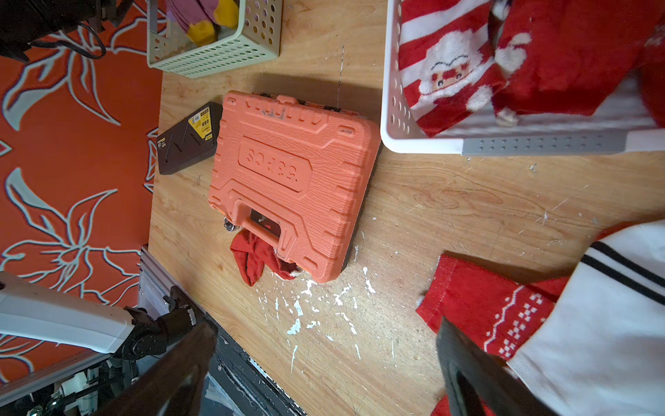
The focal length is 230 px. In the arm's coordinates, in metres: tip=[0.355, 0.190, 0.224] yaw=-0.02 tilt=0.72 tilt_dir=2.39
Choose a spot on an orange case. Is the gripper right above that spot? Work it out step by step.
Orange case: at (296, 153)
Going straight down, the gripper lands at: (424, 250)
Gap right in the picture ≈ -0.143 m
Gap up in the picture ≈ 0.107 m
Picture right, in the arm's axes = (cos(yaw), sin(yaw)) = (cos(-0.02), sin(-0.02)) = (1.000, -0.020)
Picture up, in the arm's axes = (-sin(yaw), cos(yaw)) = (0.020, 1.000)
Move = gap right · picture right + gap up · picture up = -0.143 · (1.000, -0.020) + 0.107 · (0.020, 1.000) = (-0.141, 0.110) m
Goal = tip + move = (0.355, 0.190) + (-0.141, 0.110) = (0.214, 0.300) m
Distance to move = √((-0.141)² + 0.110²) = 0.179 m
Lined up (within 0.02 m)? 0.179 ≥ 0.02, so no
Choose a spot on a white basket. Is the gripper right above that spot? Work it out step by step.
White basket: at (246, 46)
Going straight down, the gripper lands at: (424, 250)
Gap right in the picture ≈ -0.242 m
Gap up in the picture ≈ 0.265 m
Picture right, in the arm's axes = (cos(yaw), sin(yaw)) = (cos(-0.02), sin(-0.02)) = (1.000, -0.020)
Picture up, in the arm's axes = (-sin(yaw), cos(yaw)) = (0.020, 1.000)
Move = gap right · picture right + gap up · picture up = -0.242 · (1.000, -0.020) + 0.265 · (0.020, 1.000) = (-0.237, 0.270) m
Goal = tip + move = (0.355, 0.190) + (-0.237, 0.270) = (0.118, 0.460) m
Distance to move = √((-0.237)² + 0.270²) = 0.359 m
Lined up (within 0.02 m)? 0.359 ≥ 0.02, so no
